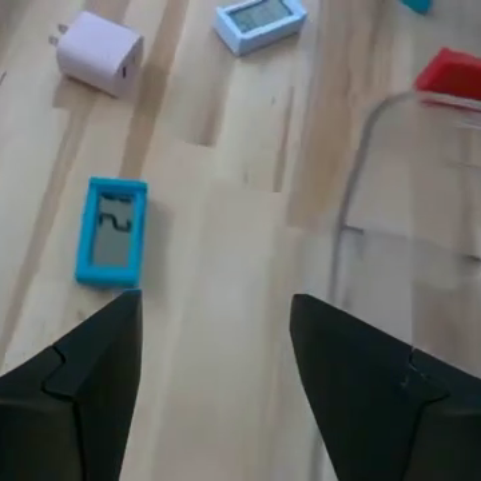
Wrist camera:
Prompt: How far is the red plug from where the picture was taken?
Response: approx. 30.7 centimeters

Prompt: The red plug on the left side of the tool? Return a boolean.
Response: false

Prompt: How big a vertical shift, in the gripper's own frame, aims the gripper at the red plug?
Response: up: 6.4 centimeters

